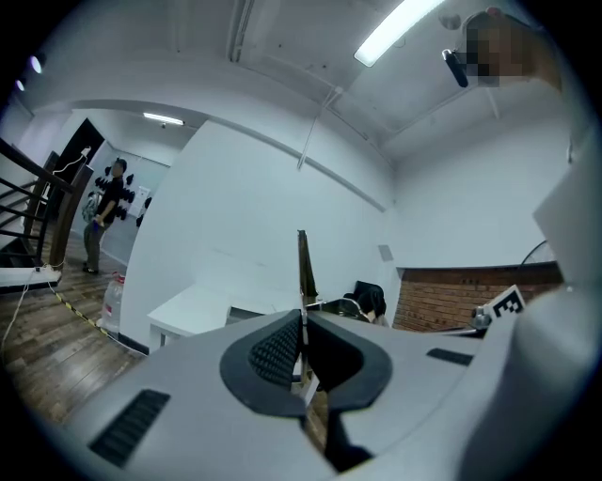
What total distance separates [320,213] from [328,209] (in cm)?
11.9

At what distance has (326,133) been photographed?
4.855ft

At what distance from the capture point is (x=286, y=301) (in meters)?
1.131

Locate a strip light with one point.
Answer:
[400, 29]

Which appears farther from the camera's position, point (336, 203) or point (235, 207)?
point (336, 203)

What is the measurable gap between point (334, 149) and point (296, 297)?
1656 millimetres

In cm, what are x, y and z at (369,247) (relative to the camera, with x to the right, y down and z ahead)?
(80.3, 7.3, 156.8)

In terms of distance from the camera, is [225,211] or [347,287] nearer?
[225,211]

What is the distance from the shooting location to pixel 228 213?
3.375ft

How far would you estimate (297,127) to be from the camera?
133.7 cm

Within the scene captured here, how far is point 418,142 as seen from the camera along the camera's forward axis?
152.3 centimetres

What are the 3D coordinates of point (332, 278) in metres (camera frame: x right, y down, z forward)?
(0.307, 0.359, 1.326)

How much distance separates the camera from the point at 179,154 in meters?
0.895

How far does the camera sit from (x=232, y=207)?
104.8cm

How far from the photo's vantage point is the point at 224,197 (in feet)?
3.374

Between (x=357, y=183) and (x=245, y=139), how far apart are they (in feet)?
4.275

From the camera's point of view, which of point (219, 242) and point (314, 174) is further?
point (314, 174)

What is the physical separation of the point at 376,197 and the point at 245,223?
1.586 m
